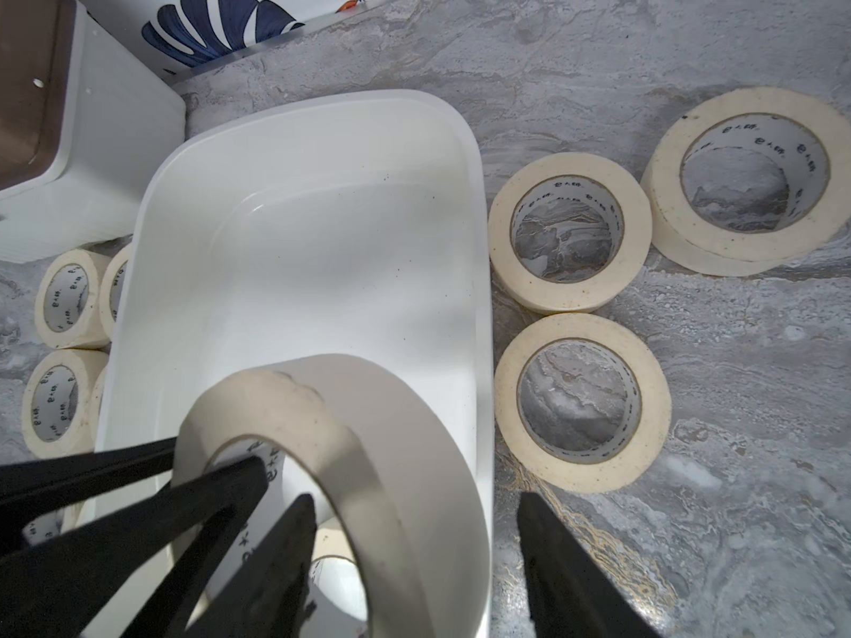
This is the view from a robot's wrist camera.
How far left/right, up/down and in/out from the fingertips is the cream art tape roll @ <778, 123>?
Right by 24.7cm, then up by 8.7cm, then forward by 21.5cm.
